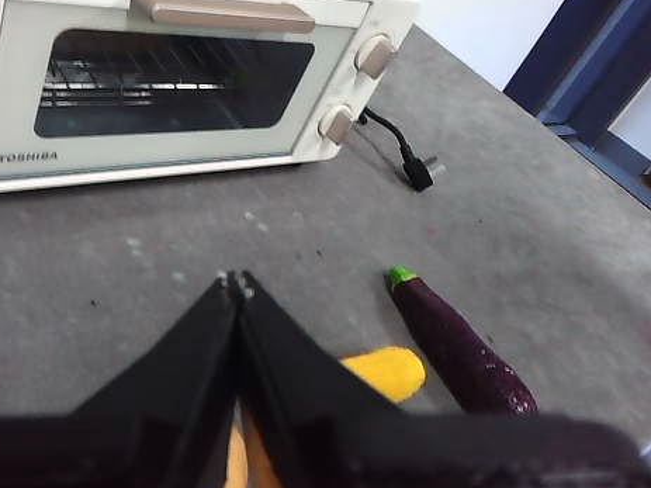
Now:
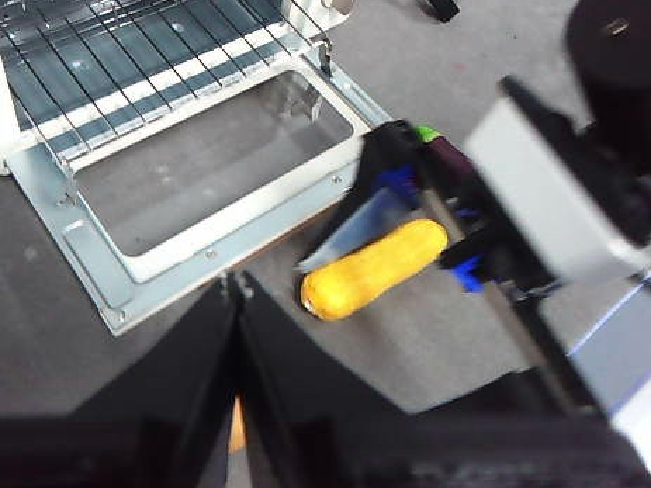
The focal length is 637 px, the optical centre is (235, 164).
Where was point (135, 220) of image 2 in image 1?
[94, 282]
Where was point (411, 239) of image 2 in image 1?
[390, 362]
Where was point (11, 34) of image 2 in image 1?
hidden
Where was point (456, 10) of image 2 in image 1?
[430, 182]
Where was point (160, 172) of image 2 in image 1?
[131, 244]
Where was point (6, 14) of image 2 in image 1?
hidden
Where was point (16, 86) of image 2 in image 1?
hidden
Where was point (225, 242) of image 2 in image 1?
hidden
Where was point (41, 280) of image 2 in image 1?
out of view
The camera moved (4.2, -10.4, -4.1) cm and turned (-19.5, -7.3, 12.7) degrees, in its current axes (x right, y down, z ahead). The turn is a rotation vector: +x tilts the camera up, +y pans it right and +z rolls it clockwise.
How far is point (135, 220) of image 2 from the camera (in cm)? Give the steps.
Same point in image 1: (94, 282)
Lens distortion: small
Corrected for the turn = (94, 282) rotated by (19.5, 7.3, -12.7) degrees = (183, 83)
Shift in y = 83 - 220 = -137 px
Pixels from centre = 83 - 164 = -81 px
Depth = (focal length * move down - pixels from centre * move ahead) / shift = (637 * (-10.4) - (-81) * (-4.1)) / (-137) = (-6624.8 - 332.1) / (-137) = -6956.9 / (-137) = 50.8 cm
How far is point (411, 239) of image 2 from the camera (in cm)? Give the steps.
Same point in image 1: (390, 362)
Lens distortion: small
Corrected for the turn = (390, 362) rotated by (19.5, 7.3, -12.7) degrees = (488, 96)
Shift in y = 96 - 239 = -143 px
Pixels from centre = 96 - 164 = -68 px
Depth = (focal length * move down - pixels from centre * move ahead) / shift = (637 * (-10.4) - (-68) * (-4.1)) / (-143) = (-6624.8 - 278.8) / (-143) = -6903.6 / (-143) = 48.3 cm
